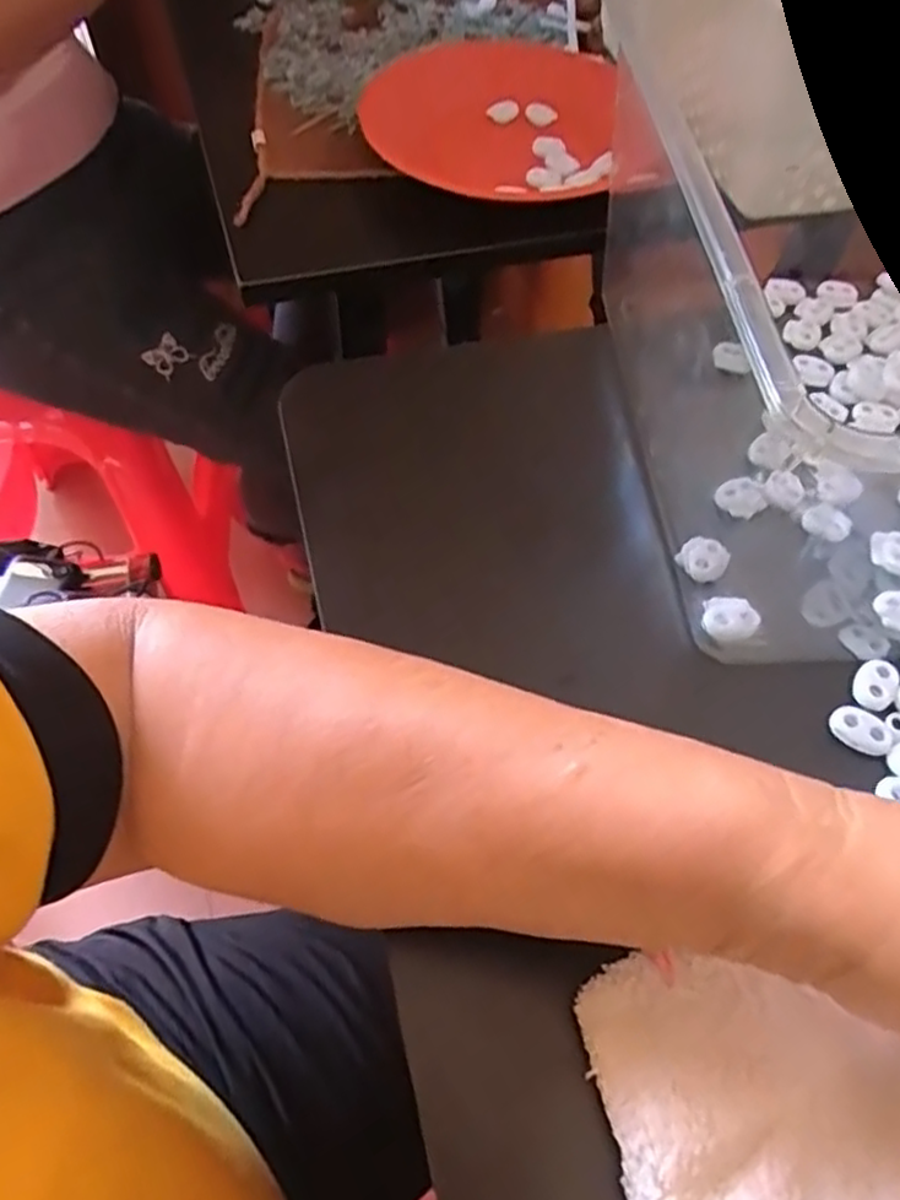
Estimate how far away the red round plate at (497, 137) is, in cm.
54.5
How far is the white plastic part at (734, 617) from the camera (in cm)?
32.9
